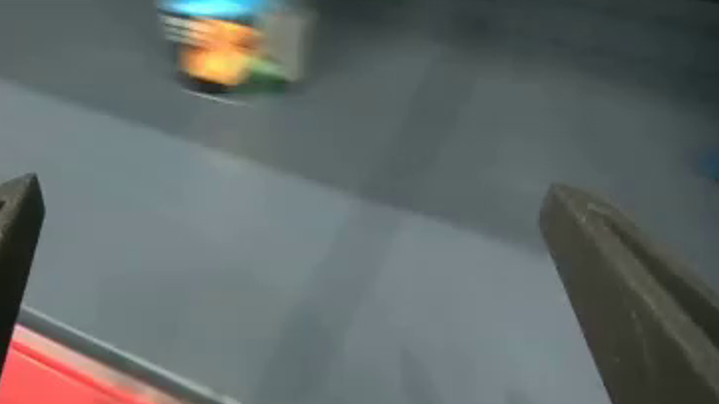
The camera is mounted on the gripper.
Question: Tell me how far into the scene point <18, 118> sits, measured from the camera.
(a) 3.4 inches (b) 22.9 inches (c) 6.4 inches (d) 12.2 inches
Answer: (d) 12.2 inches

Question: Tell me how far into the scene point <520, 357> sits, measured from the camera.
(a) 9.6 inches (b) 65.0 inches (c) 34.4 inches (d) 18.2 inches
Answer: (a) 9.6 inches

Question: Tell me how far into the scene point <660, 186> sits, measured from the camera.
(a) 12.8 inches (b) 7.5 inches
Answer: (a) 12.8 inches

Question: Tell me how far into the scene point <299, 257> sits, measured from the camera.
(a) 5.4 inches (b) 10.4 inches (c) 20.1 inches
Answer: (b) 10.4 inches

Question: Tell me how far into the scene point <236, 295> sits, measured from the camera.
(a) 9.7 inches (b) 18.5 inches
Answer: (a) 9.7 inches

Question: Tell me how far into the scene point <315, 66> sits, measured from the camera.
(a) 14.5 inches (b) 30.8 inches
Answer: (a) 14.5 inches

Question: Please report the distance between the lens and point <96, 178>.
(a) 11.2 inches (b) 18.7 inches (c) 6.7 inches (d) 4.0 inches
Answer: (a) 11.2 inches

